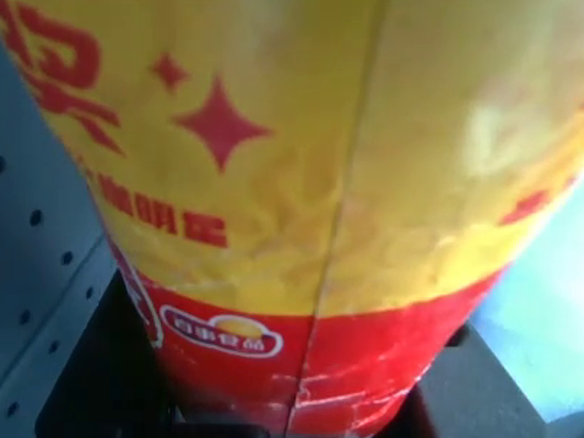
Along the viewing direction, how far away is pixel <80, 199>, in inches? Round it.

6

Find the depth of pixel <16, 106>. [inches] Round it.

5

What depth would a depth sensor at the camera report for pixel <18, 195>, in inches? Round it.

5

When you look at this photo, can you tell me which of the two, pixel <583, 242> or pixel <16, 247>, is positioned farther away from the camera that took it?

pixel <583, 242>

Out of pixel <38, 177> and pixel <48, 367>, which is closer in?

pixel <38, 177>

